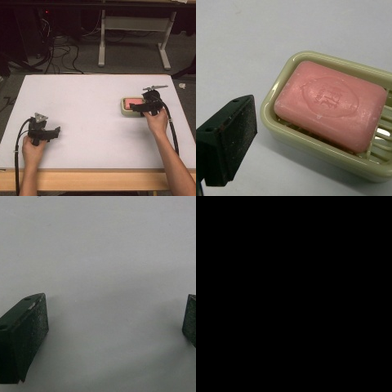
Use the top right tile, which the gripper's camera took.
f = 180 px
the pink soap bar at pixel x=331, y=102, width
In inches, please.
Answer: 2.1 inches
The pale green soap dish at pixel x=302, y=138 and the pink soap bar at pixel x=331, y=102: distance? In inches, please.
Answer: 1.4 inches
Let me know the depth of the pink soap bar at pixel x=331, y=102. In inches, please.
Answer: 5.2 inches
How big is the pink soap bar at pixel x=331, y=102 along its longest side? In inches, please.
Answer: 3.0 inches
